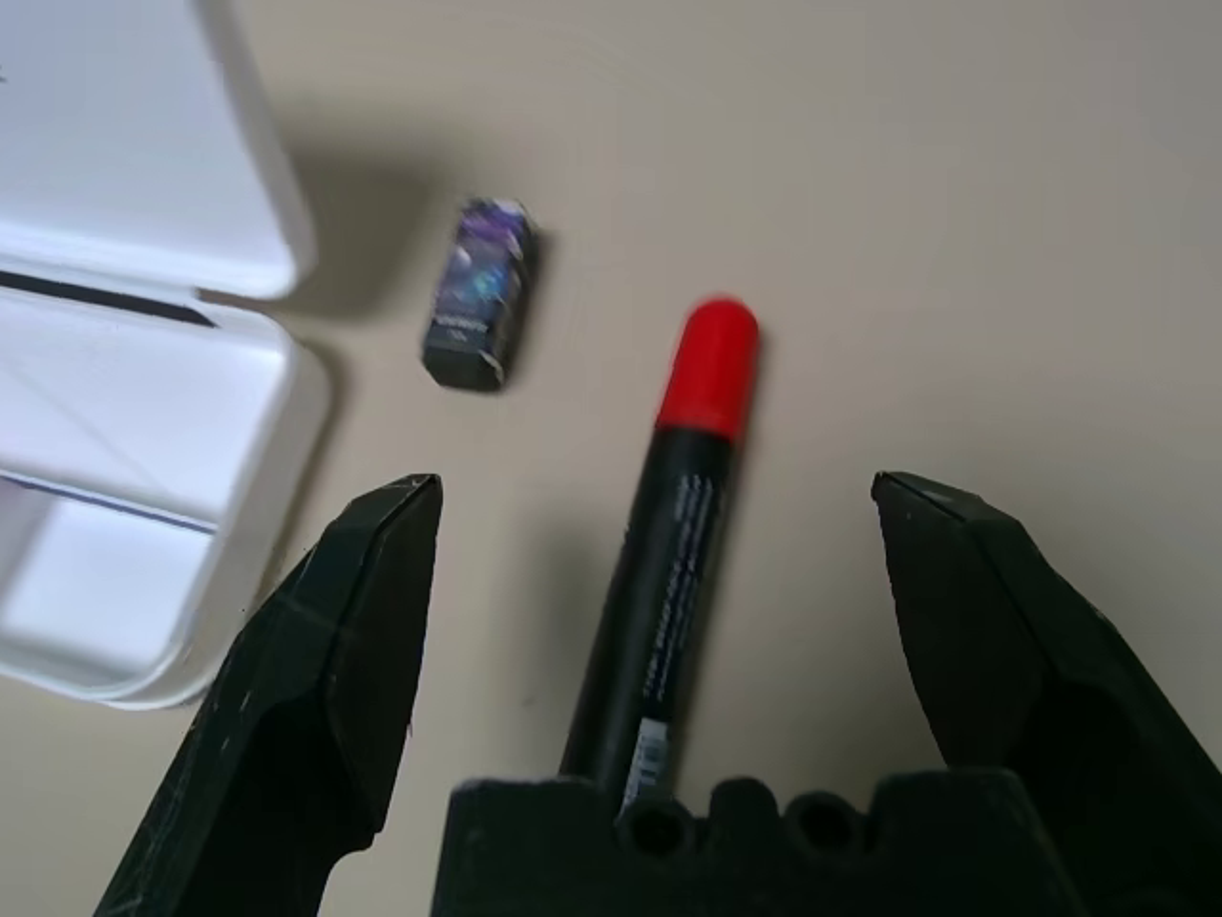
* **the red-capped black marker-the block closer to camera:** red-capped black marker
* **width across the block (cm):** 2
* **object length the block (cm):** 4
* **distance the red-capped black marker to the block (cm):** 7
